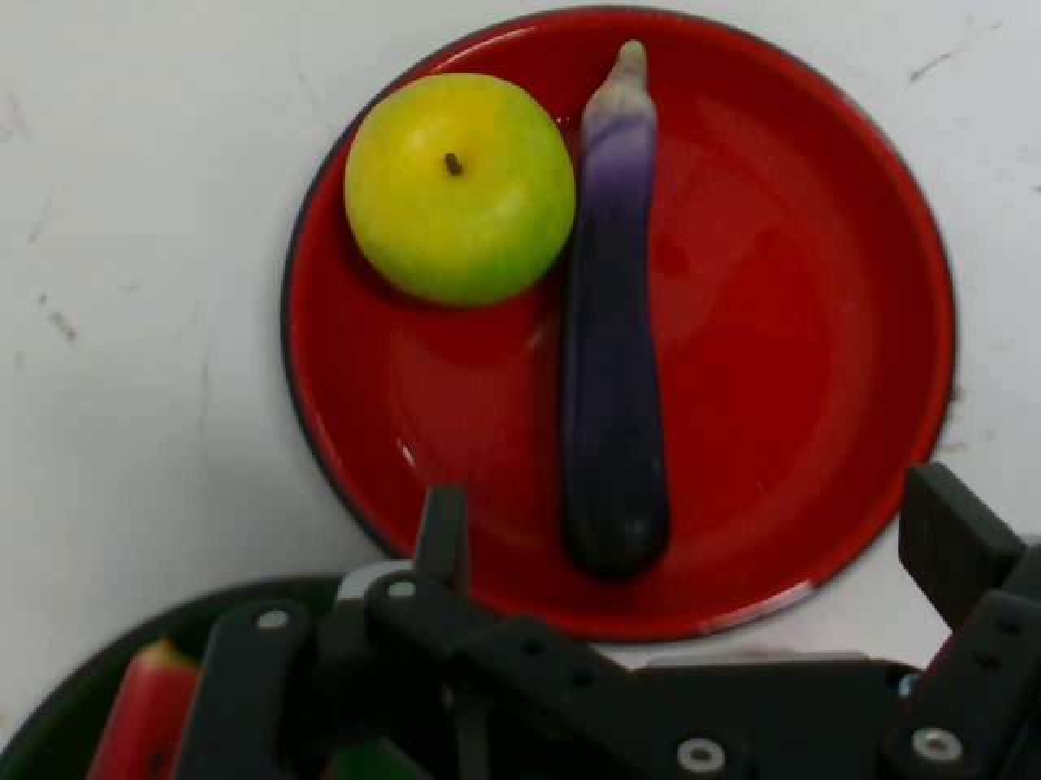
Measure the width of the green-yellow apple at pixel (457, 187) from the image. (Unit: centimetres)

Close to 7.8 centimetres.

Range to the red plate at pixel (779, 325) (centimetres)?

Estimated at 37.2 centimetres.

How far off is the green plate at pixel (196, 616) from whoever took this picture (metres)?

About 0.308 metres.

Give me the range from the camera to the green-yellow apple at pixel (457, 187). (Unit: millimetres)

Depth: 319 millimetres.

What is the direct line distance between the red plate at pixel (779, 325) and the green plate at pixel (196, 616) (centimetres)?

roughly 22.9 centimetres

